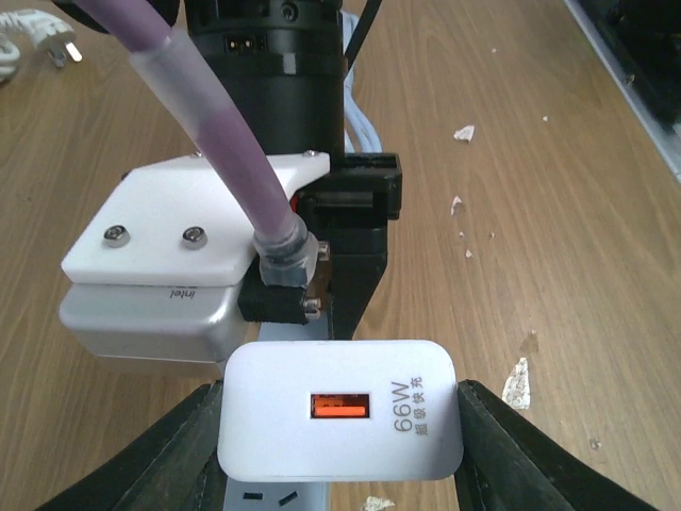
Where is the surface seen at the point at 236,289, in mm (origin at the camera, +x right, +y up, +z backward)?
(-23, -7, -95)

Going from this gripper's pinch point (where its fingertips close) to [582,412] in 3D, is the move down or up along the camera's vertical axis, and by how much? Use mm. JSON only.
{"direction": "down", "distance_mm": 38}

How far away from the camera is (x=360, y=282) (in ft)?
0.500

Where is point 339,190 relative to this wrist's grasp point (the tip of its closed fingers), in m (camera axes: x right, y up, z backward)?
(0.000, 0.057, -0.044)

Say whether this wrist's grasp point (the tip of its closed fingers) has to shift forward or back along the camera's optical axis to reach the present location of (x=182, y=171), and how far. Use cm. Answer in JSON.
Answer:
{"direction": "forward", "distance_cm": 1.9}

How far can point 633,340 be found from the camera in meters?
0.213

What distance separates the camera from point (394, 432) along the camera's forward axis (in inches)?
3.33

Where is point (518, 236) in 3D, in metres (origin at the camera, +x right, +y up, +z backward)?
(0.107, 0.014, -0.248)

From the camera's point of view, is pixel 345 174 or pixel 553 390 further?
pixel 553 390

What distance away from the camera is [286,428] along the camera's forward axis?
8.5 centimetres

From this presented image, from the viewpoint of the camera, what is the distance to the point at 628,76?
0.311 m

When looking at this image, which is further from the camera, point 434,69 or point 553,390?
point 434,69

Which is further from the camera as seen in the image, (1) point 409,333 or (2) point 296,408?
(1) point 409,333

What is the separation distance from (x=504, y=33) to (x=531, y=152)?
13.8 centimetres

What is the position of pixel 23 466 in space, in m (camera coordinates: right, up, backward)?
(-0.152, -0.100, -0.200)

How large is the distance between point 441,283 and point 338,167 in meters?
0.109

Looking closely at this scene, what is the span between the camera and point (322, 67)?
14.1 centimetres

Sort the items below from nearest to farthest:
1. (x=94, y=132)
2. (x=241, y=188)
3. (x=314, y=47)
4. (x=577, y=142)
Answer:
(x=241, y=188) < (x=314, y=47) < (x=577, y=142) < (x=94, y=132)

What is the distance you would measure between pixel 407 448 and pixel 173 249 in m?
0.067

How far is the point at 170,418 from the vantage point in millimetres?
75

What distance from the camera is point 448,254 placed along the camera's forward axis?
24.5cm

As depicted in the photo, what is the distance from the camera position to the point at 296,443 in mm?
84

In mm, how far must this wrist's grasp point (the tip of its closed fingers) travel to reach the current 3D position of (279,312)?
26

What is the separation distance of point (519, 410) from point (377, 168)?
0.137m

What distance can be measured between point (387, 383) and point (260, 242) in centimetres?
4.0

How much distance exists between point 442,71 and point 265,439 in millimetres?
322

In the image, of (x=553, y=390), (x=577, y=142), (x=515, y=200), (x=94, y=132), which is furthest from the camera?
(x=94, y=132)
